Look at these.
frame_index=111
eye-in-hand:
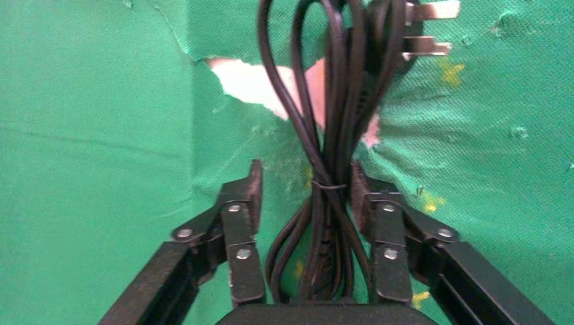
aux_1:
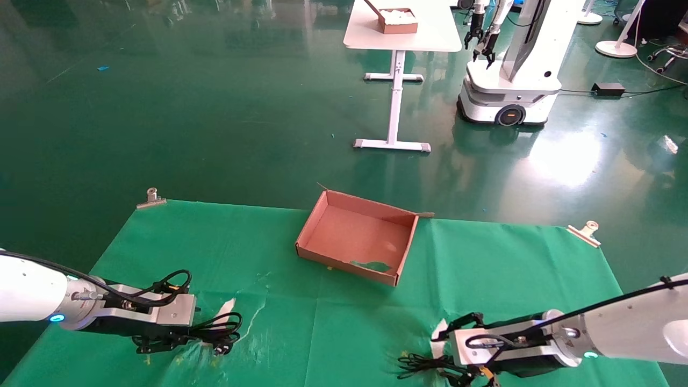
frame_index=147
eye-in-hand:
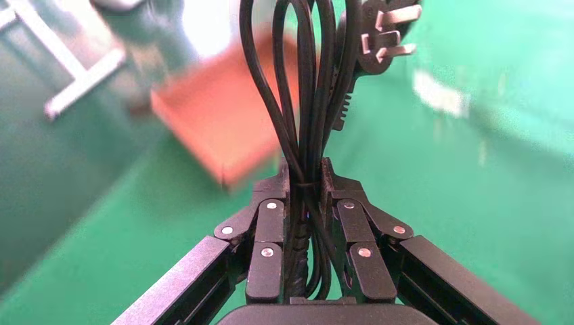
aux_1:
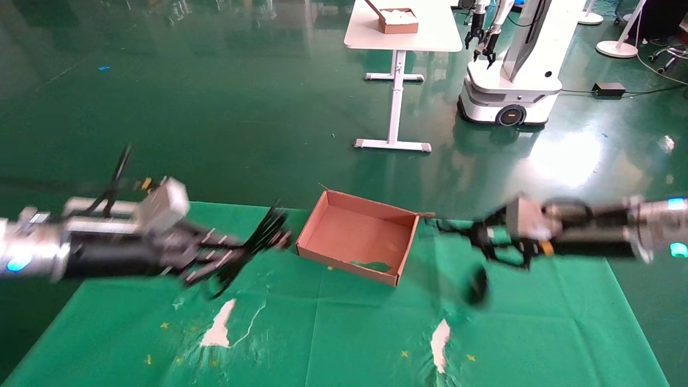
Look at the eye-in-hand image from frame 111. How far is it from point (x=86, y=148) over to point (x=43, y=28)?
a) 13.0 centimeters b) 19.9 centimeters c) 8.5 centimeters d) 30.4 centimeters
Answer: c)
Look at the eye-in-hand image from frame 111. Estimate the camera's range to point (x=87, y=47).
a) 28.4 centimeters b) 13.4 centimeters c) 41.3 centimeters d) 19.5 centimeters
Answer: d)
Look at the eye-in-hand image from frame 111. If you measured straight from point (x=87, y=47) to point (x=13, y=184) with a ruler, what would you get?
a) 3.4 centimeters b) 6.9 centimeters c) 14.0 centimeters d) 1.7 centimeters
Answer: c)
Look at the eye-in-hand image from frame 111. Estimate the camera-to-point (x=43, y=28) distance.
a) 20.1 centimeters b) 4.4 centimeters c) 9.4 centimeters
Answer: a)
